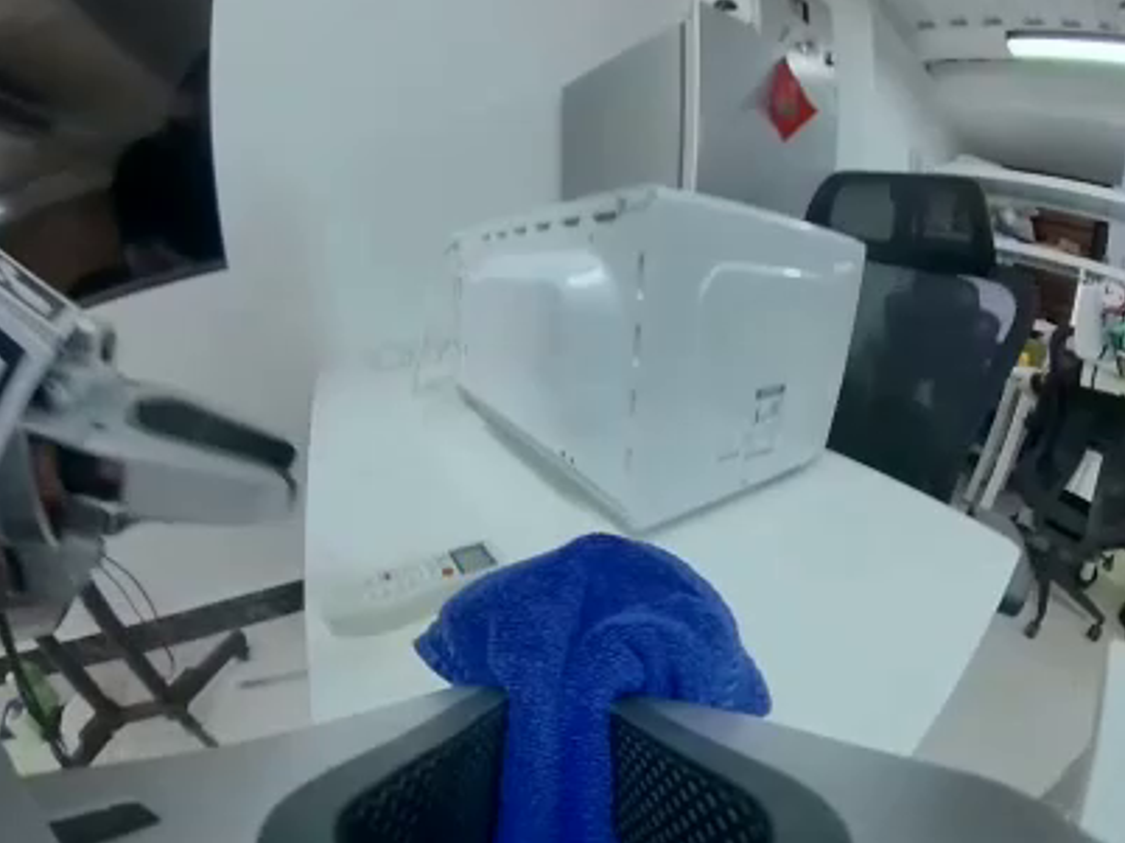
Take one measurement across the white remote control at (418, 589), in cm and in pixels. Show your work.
Actual span ≈ 11.8 cm
Edges: (324, 619), (493, 567)
Apparent span = sqrt((493 - 324)^2 + (619 - 567)^2) = 177 px
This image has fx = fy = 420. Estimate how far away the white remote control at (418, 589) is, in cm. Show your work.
Depth = focal length * actual span / apparent span = 420 * 11.8 / 177 = 28.0 cm
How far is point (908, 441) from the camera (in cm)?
64.1
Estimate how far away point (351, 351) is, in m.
1.01
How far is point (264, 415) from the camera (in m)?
0.96
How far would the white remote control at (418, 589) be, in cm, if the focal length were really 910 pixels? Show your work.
Depth = focal length * actual span / apparent span = 910 * 11.8 / 177 = 60.7 cm
